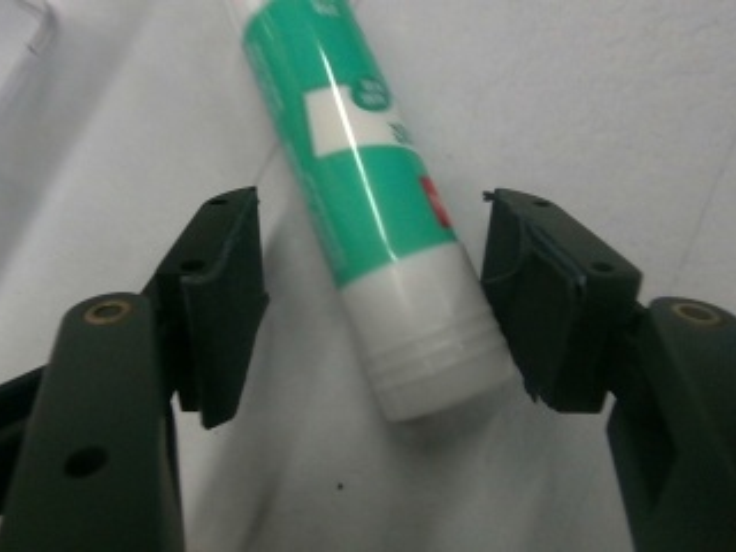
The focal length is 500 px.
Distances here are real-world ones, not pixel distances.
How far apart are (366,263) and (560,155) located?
0.058 metres

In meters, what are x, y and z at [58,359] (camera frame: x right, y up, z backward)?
(-0.038, -0.010, -0.058)

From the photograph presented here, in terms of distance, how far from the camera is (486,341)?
87 mm

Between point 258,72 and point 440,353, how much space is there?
65mm

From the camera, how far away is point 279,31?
0.094 m

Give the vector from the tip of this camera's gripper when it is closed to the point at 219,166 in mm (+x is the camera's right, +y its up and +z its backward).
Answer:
(-33, 21, -7)

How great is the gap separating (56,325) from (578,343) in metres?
0.107

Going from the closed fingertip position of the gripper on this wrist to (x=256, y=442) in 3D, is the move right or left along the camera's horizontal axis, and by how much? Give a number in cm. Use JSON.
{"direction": "left", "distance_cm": 2.3}

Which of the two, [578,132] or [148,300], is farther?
[578,132]

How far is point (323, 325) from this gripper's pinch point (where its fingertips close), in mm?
18

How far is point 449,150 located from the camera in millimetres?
115

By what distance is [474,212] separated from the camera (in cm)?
11.3

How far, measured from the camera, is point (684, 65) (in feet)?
0.390

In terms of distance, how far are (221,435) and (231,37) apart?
0.307 ft

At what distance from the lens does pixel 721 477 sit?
4.9cm

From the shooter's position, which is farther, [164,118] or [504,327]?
[164,118]

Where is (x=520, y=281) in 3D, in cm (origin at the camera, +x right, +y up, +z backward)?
(2.5, -0.1, -8.3)

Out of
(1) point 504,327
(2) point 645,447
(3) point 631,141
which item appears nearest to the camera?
(2) point 645,447

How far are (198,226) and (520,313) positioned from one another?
5.6 centimetres

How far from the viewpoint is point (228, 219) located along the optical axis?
8.5cm

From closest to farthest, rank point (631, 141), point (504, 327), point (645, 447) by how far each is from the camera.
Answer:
point (645, 447) < point (504, 327) < point (631, 141)

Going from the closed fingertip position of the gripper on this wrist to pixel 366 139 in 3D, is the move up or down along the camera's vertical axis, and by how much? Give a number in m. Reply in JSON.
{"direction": "up", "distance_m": 0.020}

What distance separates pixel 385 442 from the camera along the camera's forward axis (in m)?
0.106

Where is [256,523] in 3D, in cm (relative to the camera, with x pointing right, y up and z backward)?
(-2.3, -5.2, -10.3)

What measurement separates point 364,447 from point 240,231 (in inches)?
2.10

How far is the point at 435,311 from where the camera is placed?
0.278 ft

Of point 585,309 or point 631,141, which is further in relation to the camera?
point 631,141
